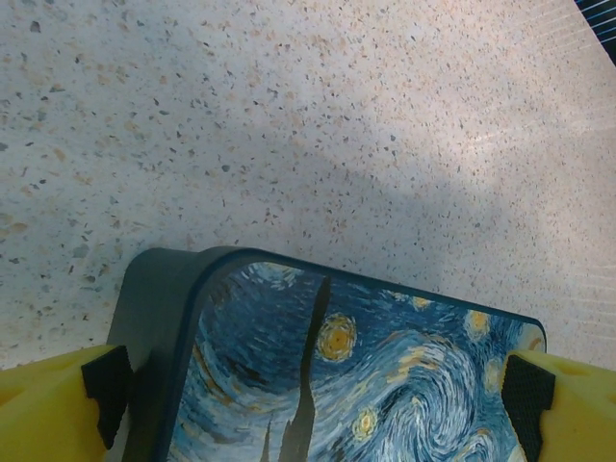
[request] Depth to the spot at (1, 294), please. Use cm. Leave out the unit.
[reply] 11.3
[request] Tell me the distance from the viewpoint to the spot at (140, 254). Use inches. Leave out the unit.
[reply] 5.4
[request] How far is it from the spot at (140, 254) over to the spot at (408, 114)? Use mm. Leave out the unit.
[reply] 176
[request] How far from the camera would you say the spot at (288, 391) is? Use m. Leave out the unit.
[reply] 0.087
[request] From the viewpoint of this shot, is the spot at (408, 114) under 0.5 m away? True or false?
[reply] True.
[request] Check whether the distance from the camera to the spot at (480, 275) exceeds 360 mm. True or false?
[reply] False.
